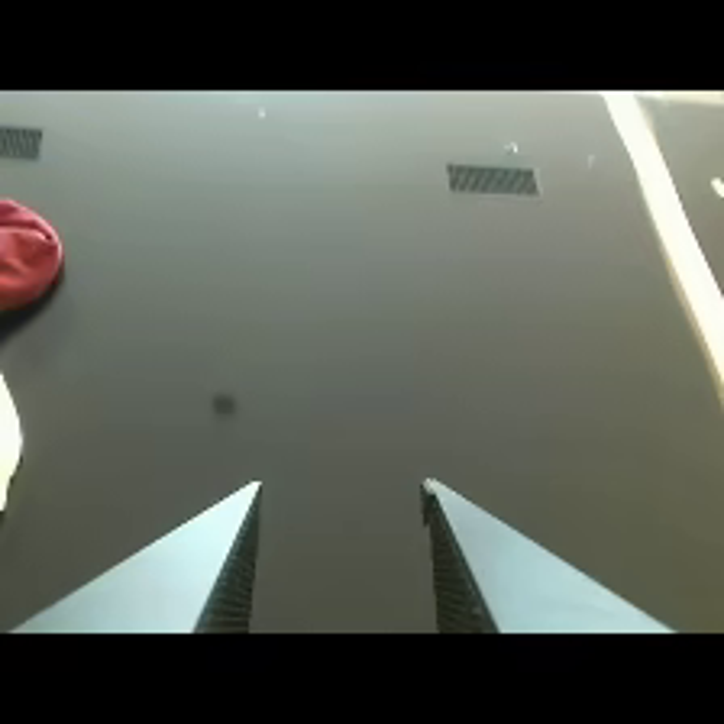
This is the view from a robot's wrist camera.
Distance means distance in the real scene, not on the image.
dist the point at 79,447 to the point at 450,159	0.50 m
depth offset the point at 450,159 relative to the point at 79,447	0.24 m
distance from the point at 576,405 to the point at 208,198	0.41 m
